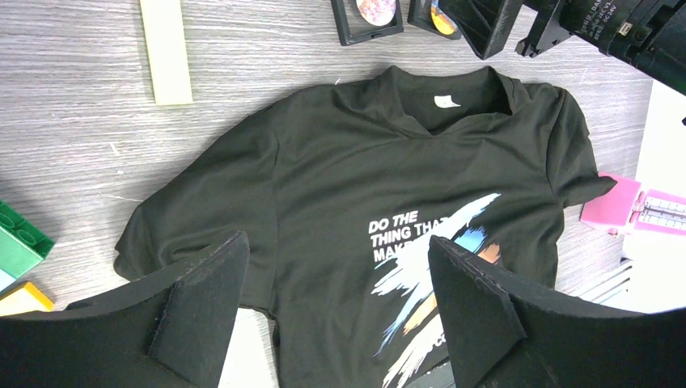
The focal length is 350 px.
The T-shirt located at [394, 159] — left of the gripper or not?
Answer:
No.
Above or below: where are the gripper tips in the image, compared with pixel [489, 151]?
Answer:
Below.
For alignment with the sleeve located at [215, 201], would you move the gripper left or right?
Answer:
left
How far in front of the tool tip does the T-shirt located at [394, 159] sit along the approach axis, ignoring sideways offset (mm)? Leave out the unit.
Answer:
191
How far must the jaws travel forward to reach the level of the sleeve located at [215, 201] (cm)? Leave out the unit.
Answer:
9.0
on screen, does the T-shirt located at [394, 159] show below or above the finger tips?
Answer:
Above.
